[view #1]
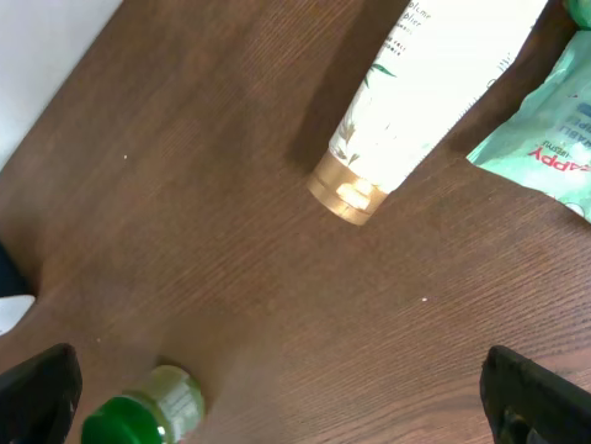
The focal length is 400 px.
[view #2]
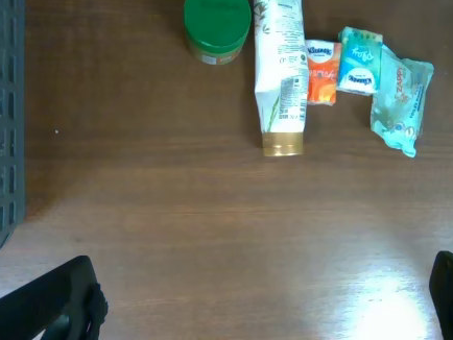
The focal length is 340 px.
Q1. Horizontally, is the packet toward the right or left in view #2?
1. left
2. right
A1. 2.

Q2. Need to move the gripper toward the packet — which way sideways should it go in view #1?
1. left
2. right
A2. 2.

